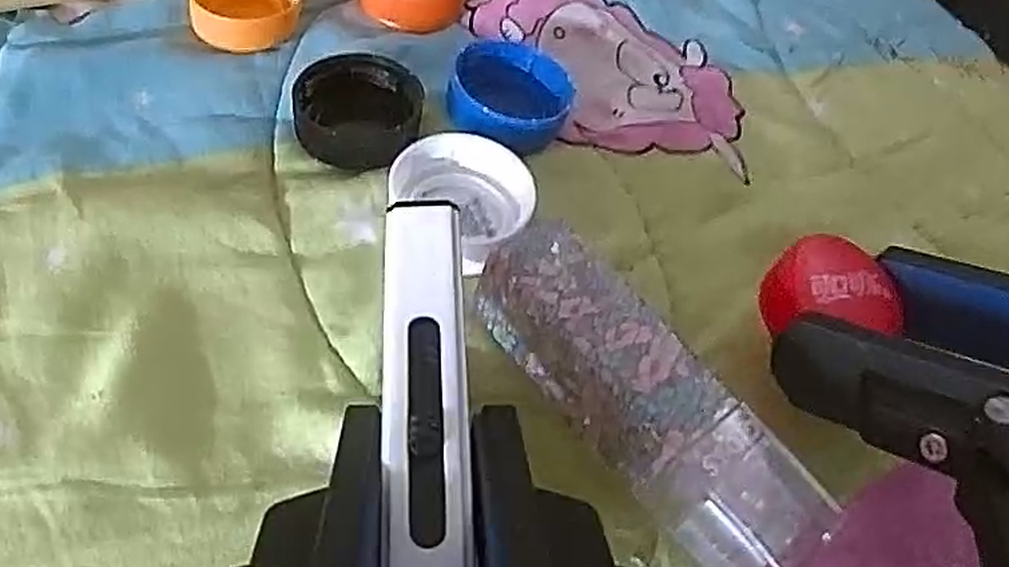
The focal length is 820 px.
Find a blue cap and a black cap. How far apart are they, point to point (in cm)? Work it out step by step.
Blue cap: pixel (508, 96), depth ≈ 20.5 cm
Black cap: pixel (358, 110), depth ≈ 19.0 cm
Gap in the image plane ≈ 3.7 cm
Depth gap = 20.5 − 19.0 = 1.5 cm
Total distance = √(gap in the image plane² + depth gap²) = √(3.7² + 1.5²) = 4.0 cm
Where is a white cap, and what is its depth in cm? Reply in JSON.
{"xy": [492, 183], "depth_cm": 17.6}
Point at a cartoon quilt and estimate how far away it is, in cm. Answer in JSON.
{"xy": [44, 301], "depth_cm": 14.8}
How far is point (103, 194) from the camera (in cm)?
16.8
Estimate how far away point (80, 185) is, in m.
0.168
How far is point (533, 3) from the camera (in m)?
0.234
